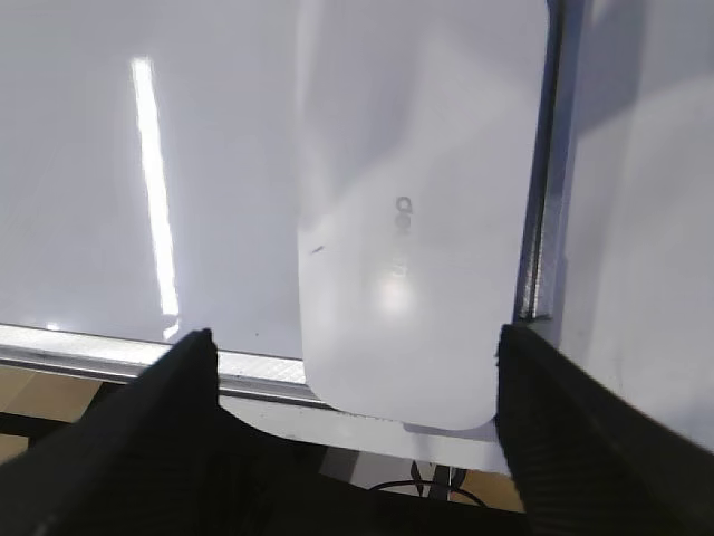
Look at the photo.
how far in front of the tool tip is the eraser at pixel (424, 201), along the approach approximately 3 cm
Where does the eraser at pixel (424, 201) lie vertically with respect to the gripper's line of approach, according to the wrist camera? 3 cm up
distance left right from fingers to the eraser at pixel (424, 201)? 2 cm to the right
